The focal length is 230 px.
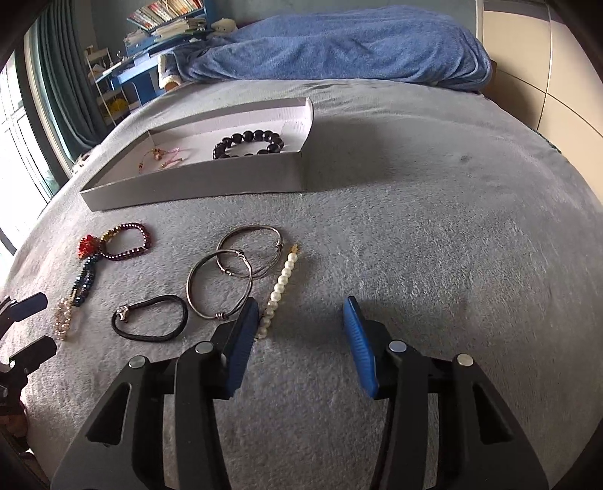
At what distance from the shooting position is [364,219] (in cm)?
16.3

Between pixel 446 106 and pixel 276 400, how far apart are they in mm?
616

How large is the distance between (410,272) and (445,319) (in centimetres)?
3.6

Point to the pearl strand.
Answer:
(279,290)

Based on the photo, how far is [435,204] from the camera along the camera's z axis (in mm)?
167

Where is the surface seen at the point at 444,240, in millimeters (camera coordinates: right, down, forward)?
(104, -5, 143)

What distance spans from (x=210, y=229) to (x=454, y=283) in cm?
17.9

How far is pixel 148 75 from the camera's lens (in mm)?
1189

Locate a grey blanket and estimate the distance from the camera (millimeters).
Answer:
(415, 226), 154 millimeters

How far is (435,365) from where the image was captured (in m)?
0.066

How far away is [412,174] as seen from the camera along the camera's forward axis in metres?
0.197

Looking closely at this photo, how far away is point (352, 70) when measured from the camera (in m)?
0.632

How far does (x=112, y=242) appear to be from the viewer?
0.587 feet

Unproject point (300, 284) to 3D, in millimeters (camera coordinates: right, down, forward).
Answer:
(1, 21, 134)

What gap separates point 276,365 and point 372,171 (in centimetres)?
18.3

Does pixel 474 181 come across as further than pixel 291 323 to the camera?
Yes

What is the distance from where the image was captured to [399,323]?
111 mm

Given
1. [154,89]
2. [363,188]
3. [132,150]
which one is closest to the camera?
[363,188]

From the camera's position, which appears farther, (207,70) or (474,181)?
(207,70)
